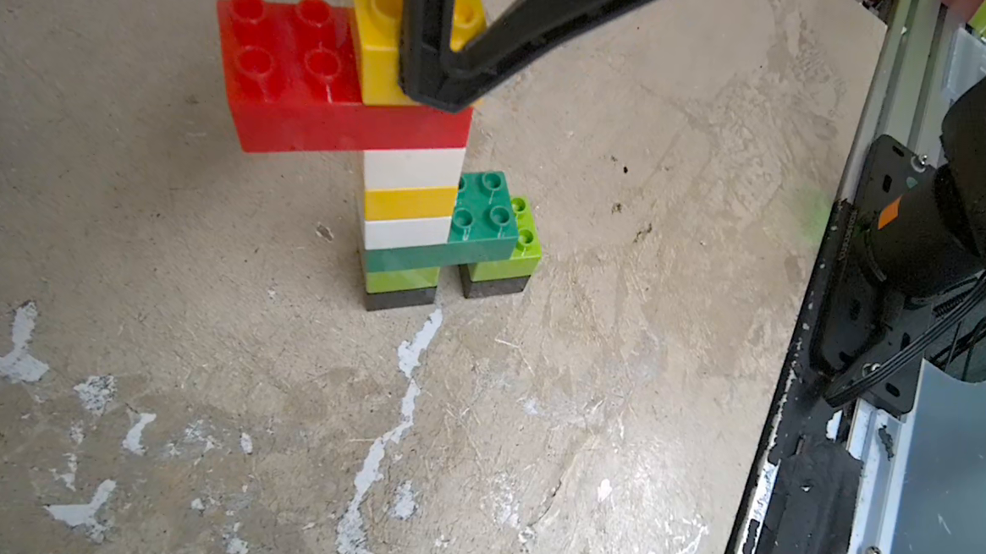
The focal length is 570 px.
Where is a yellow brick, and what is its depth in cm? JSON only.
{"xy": [389, 205], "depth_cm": 19.3}
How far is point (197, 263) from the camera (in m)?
0.256
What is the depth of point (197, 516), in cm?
22.8
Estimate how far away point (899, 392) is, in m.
0.352
